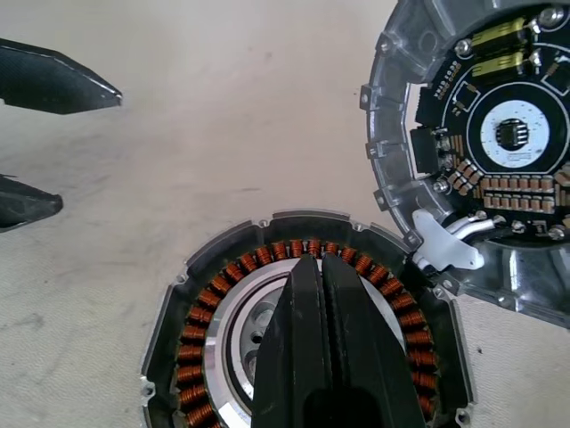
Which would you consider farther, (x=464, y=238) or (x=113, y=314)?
(x=113, y=314)

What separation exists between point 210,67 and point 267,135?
0.086 metres

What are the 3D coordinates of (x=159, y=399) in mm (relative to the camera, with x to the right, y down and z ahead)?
(-32, 49, 92)

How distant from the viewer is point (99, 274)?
5.57 inches

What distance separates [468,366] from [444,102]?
0.229 ft

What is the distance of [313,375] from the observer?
6.0 cm

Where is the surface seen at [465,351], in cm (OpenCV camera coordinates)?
(5.1, 3.7, 9.5)

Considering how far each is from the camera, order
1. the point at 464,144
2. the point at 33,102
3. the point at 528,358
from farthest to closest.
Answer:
the point at 33,102 > the point at 528,358 > the point at 464,144

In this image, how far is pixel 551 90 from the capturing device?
69 mm

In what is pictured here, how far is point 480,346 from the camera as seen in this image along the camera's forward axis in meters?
0.117

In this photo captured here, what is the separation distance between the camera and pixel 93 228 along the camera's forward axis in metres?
0.156

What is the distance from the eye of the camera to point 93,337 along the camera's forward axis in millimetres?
126

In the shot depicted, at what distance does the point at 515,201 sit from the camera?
3.10 inches

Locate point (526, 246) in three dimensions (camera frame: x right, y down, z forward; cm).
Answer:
(5.6, 0.7, 7.8)

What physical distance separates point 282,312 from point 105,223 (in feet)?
0.384

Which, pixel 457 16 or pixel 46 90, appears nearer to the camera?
pixel 457 16

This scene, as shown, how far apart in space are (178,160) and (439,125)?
0.131 m

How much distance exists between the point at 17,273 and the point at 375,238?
14.4 centimetres

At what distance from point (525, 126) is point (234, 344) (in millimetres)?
92

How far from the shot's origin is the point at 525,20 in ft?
0.226

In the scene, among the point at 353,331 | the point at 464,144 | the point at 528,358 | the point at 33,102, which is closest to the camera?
the point at 353,331

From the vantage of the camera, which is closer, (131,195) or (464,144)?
(464,144)

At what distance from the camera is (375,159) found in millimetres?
107
